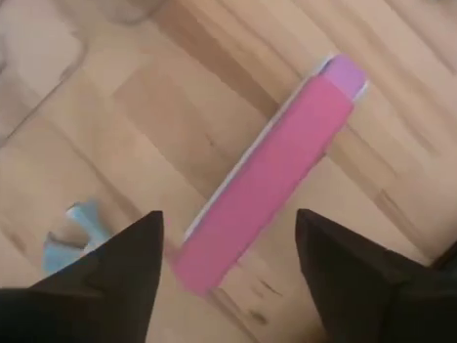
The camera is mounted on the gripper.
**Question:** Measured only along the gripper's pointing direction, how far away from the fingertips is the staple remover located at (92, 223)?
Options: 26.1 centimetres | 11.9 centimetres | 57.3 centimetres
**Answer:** 11.9 centimetres

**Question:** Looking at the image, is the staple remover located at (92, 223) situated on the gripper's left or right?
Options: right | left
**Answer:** left

